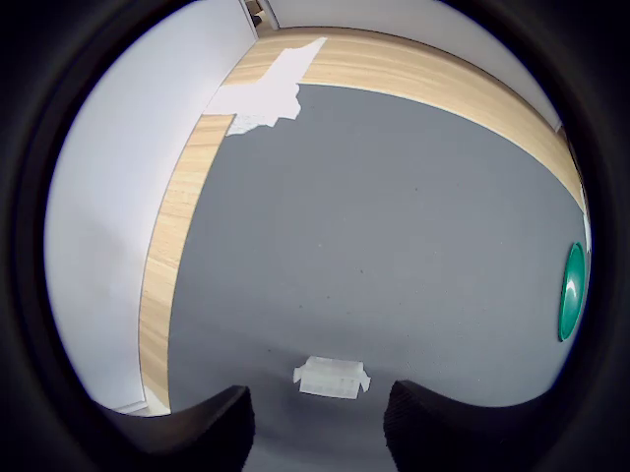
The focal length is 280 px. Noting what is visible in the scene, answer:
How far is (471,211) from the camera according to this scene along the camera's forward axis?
0.12 meters

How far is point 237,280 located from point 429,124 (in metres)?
0.13

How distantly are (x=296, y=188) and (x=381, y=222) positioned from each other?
44 millimetres

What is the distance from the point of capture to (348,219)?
0.420 feet

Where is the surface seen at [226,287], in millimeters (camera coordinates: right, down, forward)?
(-45, 22, 131)

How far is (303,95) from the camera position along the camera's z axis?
148 millimetres

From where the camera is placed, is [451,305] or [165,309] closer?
[451,305]

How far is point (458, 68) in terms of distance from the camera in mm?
139

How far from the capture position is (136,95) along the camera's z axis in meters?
0.08

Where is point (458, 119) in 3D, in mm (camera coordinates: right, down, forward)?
(87, -77, 130)

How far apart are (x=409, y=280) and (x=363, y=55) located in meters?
0.16

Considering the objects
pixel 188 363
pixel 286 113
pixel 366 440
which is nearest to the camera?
pixel 366 440

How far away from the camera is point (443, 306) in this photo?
0.370ft

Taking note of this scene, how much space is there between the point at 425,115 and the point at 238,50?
160 mm

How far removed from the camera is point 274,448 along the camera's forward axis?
108 millimetres

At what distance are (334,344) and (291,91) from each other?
147mm

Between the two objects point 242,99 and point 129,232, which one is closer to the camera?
point 129,232

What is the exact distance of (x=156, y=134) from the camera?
4.75 inches

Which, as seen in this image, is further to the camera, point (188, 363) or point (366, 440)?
point (188, 363)

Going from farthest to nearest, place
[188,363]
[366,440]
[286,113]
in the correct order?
1. [286,113]
2. [188,363]
3. [366,440]

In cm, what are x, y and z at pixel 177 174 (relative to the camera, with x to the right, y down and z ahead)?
(-9.0, -4.5, 15.1)

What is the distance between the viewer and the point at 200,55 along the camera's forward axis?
0.12m

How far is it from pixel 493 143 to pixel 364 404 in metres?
0.17
